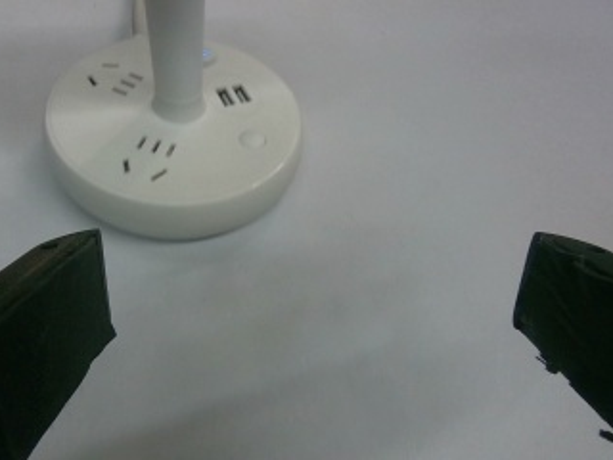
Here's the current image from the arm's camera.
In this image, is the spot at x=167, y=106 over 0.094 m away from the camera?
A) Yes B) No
A) Yes
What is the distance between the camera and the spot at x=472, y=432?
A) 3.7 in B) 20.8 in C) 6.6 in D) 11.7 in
C) 6.6 in
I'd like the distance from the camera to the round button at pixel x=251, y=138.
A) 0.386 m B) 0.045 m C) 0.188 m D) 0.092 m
C) 0.188 m
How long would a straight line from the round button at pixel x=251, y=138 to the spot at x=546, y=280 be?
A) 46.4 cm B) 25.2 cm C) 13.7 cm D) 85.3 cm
C) 13.7 cm
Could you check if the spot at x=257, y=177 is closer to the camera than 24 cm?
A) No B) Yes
B) Yes
